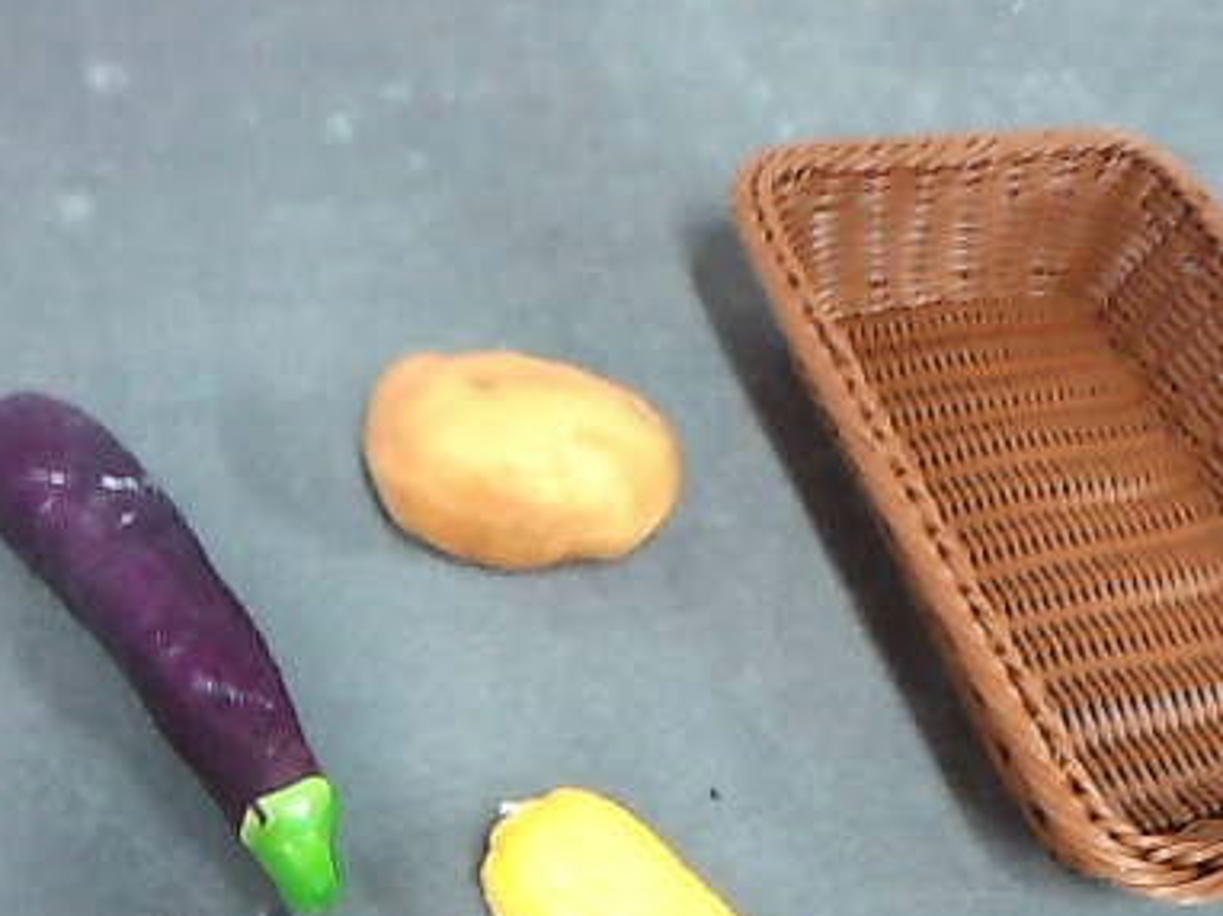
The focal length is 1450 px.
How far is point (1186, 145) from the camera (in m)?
0.69
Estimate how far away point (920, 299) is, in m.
0.56
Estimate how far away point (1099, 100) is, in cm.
69.0
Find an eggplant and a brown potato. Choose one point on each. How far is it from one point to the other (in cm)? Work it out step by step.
Eggplant: at (75, 504), depth ~ 37.6 cm
Brown potato: at (517, 462), depth ~ 40.9 cm
Gap across the image ~ 10.8 cm
Depth gap = 40.9 - 37.6 = 3.3 cm
Distance = sqrt(gap across the image**2 + depth gap**2) = sqrt(10.8**2 + 3.3**2) = 11.3 cm
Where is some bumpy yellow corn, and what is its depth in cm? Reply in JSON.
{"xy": [587, 888], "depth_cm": 35.0}
